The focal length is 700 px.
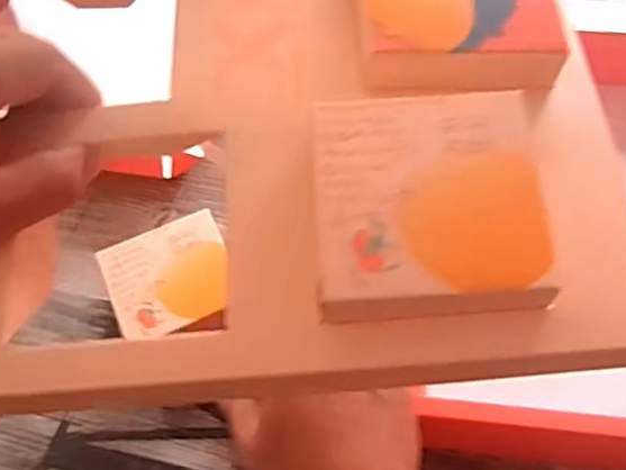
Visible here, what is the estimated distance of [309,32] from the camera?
326 millimetres

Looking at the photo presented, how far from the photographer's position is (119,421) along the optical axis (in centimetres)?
48.3

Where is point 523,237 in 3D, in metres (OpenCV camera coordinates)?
(0.076, 0.001, 0.253)

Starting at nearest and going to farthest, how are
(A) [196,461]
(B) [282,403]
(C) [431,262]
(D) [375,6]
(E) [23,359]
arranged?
1. (C) [431,262]
2. (E) [23,359]
3. (D) [375,6]
4. (B) [282,403]
5. (A) [196,461]

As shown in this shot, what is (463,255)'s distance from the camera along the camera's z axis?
250mm

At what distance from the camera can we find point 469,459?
1.446ft

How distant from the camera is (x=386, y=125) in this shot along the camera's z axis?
10.87 inches

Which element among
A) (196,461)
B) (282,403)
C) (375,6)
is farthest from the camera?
(196,461)

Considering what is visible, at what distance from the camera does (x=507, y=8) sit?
0.304m

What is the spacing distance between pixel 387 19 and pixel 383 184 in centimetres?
8.1

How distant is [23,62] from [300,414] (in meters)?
0.211

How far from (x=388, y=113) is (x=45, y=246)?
15.5 centimetres

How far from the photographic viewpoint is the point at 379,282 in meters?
0.250

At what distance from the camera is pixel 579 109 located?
0.307 meters

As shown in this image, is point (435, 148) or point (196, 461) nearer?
point (435, 148)

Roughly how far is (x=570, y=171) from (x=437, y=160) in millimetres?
64

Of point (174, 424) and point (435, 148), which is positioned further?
point (174, 424)

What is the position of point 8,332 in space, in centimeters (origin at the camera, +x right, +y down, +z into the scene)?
(-11.9, 3.8, 27.8)

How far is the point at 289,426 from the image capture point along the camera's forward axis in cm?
36.4

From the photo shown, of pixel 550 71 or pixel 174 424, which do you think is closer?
pixel 550 71

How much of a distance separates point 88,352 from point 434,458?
0.252 metres

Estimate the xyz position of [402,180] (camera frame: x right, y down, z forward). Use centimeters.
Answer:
(3.4, -2.1, 26.5)
